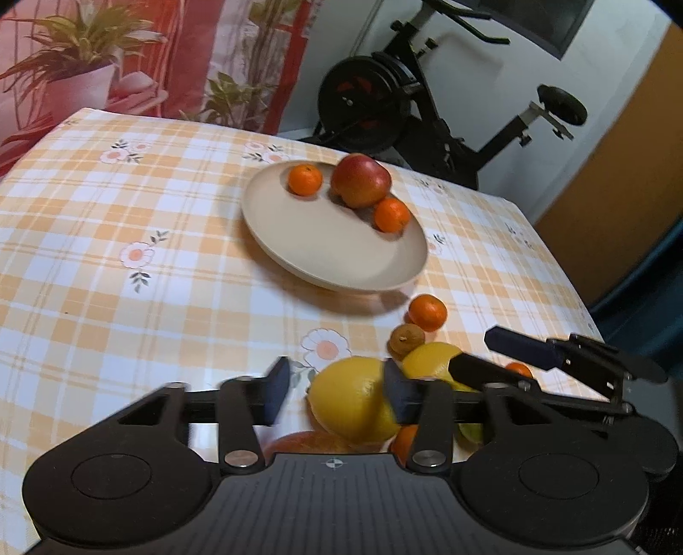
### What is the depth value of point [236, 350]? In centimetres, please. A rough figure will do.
22 centimeters

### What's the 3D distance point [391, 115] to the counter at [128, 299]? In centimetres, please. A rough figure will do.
128 centimeters

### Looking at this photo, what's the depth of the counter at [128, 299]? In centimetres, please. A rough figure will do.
21 centimeters

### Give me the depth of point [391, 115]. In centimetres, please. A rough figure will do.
118 centimeters

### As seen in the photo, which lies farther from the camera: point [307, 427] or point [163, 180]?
point [163, 180]

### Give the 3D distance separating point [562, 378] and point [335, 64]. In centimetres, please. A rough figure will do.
162 centimeters

